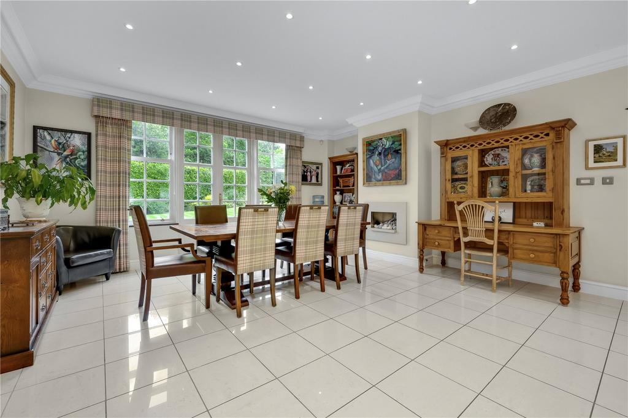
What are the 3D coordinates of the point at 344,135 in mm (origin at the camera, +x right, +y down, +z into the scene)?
(711, -1710, 6551)

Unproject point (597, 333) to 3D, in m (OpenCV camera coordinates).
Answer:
(2.28, 1.00, 2.26)

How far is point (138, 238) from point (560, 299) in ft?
14.0

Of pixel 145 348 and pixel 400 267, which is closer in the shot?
pixel 145 348

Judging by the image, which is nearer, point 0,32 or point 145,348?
point 145,348

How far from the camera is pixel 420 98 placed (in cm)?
434

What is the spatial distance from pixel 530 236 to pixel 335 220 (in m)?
2.22

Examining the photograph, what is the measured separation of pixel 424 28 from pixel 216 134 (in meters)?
3.91

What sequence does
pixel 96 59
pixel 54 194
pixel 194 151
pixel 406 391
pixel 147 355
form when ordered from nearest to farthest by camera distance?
pixel 406 391, pixel 147 355, pixel 54 194, pixel 96 59, pixel 194 151

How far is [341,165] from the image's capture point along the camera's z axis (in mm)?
6680

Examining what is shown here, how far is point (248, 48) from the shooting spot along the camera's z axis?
299cm

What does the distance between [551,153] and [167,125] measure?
5452 millimetres

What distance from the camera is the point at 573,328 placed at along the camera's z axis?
235cm

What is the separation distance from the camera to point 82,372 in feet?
5.63

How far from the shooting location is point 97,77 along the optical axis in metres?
3.71

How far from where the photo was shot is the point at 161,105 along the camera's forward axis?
4.53m

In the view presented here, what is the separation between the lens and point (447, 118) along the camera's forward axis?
458 cm

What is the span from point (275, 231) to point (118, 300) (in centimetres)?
186

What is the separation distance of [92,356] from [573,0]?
14.8ft

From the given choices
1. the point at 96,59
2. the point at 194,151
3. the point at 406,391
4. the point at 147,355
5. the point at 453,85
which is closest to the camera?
the point at 406,391

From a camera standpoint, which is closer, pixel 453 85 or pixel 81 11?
pixel 81 11

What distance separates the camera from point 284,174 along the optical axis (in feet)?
20.4

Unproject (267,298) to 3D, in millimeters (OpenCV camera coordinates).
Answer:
(-509, 977, 3070)
